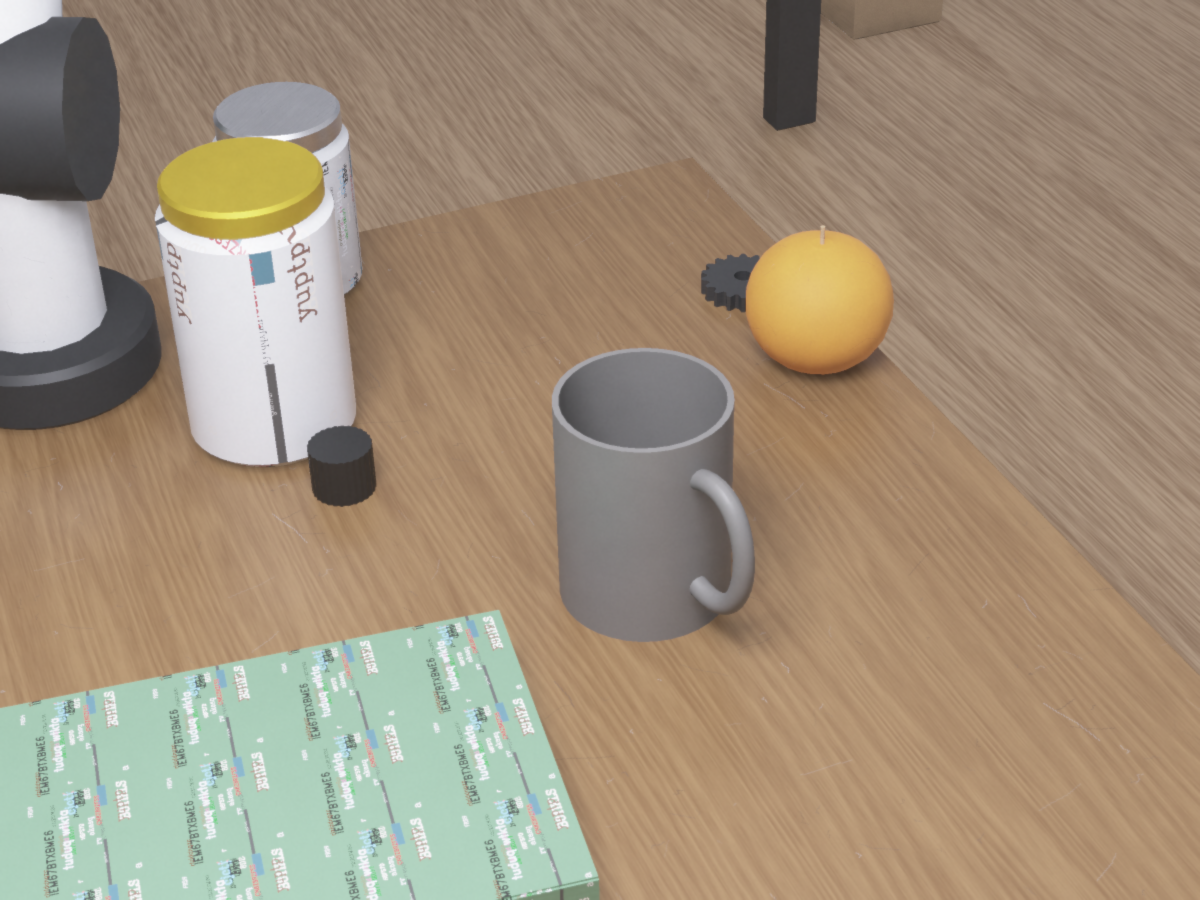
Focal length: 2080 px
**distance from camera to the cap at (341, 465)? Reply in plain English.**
From the viewpoint of this photo, the cap at (341, 465) is 104 cm away.

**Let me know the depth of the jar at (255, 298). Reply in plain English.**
The jar at (255, 298) sits 101 cm from the camera.

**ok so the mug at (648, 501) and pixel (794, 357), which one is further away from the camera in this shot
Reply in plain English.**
Looking at the mug at (648, 501) and pixel (794, 357), the one further back is pixel (794, 357).

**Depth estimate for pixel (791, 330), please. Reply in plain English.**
The depth of pixel (791, 330) is 110 cm.

